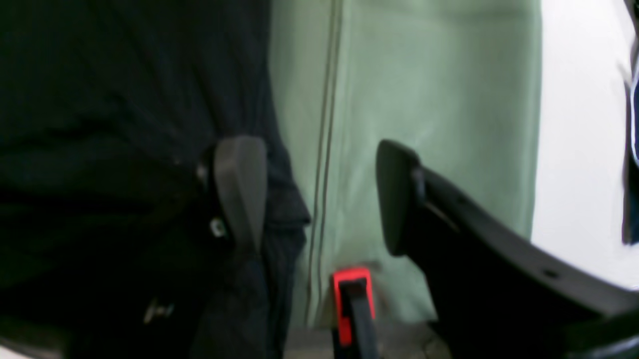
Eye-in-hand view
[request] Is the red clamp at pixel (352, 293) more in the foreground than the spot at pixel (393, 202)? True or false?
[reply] false
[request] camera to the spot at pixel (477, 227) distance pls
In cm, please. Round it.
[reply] 6 cm
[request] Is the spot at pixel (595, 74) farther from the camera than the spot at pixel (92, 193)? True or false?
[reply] true
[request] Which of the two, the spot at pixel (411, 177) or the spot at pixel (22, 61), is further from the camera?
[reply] the spot at pixel (22, 61)
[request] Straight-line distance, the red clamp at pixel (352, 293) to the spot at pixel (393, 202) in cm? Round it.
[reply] 13 cm
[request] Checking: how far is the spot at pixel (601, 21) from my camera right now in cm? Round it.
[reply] 24 cm
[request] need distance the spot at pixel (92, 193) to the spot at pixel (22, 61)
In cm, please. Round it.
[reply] 10 cm
